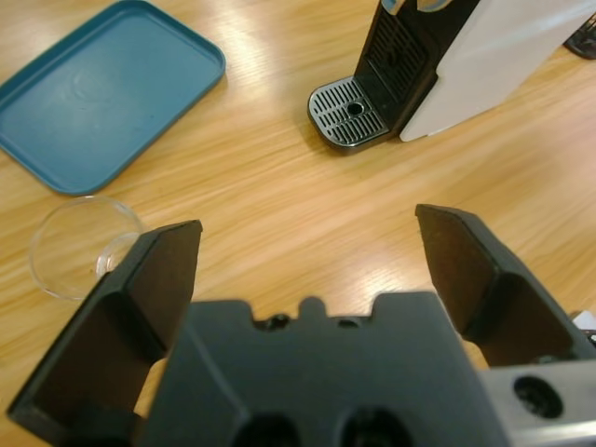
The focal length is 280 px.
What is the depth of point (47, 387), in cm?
5.3
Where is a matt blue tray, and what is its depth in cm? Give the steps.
Pixel: (84, 109)
Edge pixels: (22, 164), (177, 21)
Size in the image = sqrt((177 - 22)**2 + (164 - 21)**2) = 211 px
Physical size ~ 23.8 cm
Depth = focal length * physical size / size in the image = 280 * 23.8 / 211 = 31.6 cm
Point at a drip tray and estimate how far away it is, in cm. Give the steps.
Pixel: (345, 115)
Edge pixels: (326, 84), (363, 147)
Size in the image = sqrt((363 - 326)**2 + (147 - 84)**2) = 73 px
Physical size ~ 8.7 cm
Depth = focal length * physical size / size in the image = 280 * 8.7 / 73 = 33.4 cm
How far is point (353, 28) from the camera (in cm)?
38.4
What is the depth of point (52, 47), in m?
0.30
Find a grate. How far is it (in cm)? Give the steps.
Pixel: (396, 55)
Edge pixels: (376, 26), (415, 81)
Size in the image = sqrt((415 - 376)**2 + (81 - 26)**2) = 67 px
Physical size ~ 6.6 cm
Depth = focal length * physical size / size in the image = 280 * 6.6 / 67 = 27.6 cm
